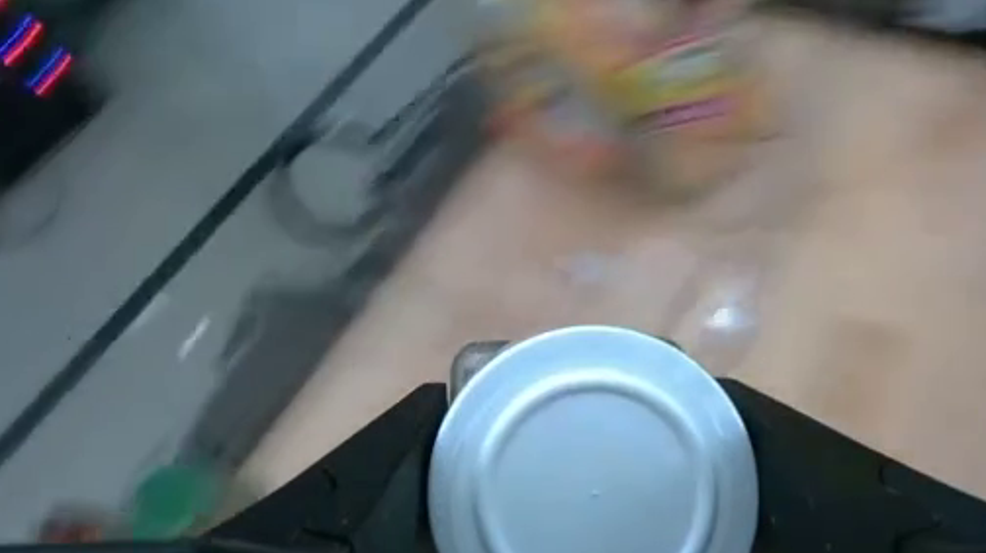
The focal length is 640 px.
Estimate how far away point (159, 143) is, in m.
1.908
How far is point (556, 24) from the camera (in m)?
0.428
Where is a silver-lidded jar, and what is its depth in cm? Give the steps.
Pixel: (591, 475)
Opposite edges: (429, 481), (758, 481)
Apparent size = 758 − 429 = 329 px
Physical size ≈ 4.2 cm
Depth = focal length × physical size / apparent size = 640 × 4.2 / 329 = 8.2 cm
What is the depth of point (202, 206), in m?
1.735
